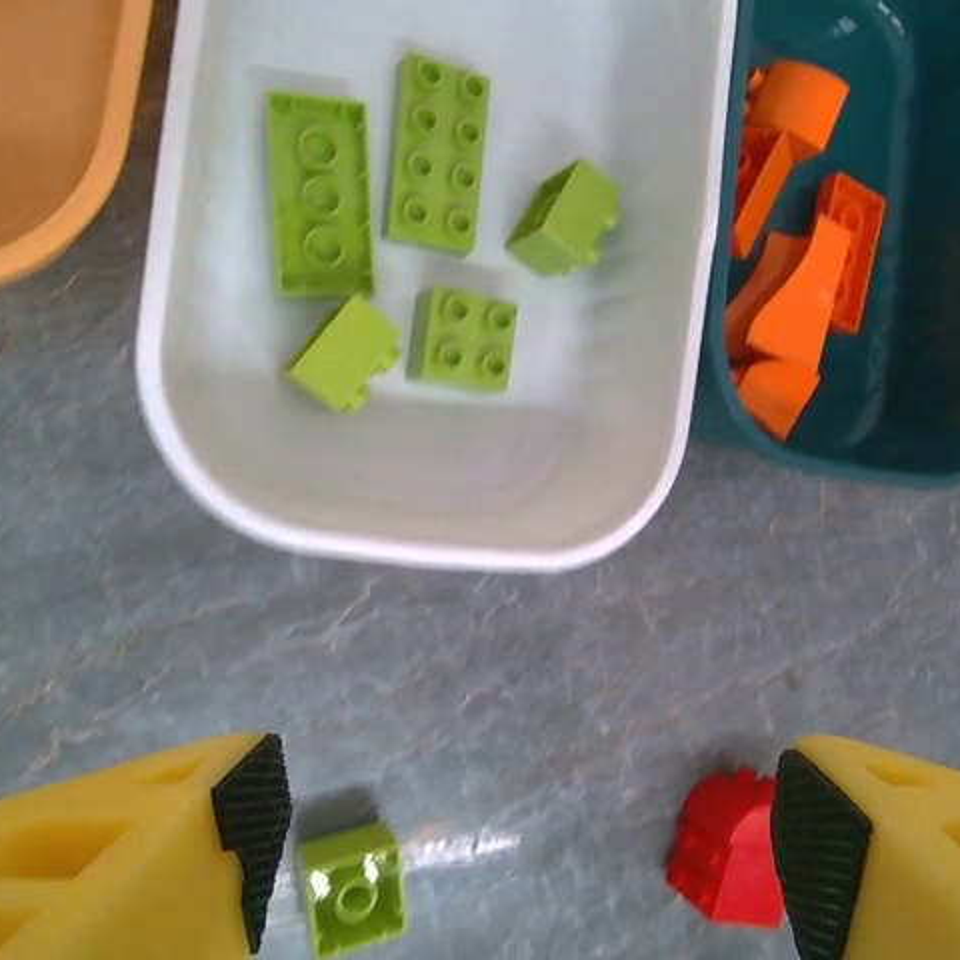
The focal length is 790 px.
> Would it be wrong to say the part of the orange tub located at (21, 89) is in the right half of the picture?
yes
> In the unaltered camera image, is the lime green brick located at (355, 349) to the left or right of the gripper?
left
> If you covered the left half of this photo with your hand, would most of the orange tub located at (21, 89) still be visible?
no
